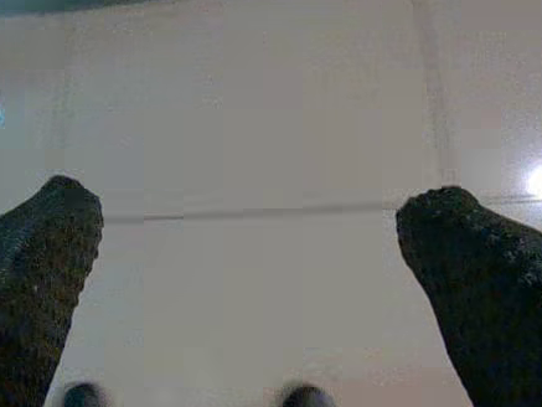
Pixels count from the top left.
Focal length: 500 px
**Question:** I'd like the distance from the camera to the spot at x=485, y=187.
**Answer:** 0.690 meters.

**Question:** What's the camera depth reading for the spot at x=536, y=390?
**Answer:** 0.069 meters.

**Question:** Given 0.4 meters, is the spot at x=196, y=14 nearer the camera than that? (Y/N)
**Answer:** N.

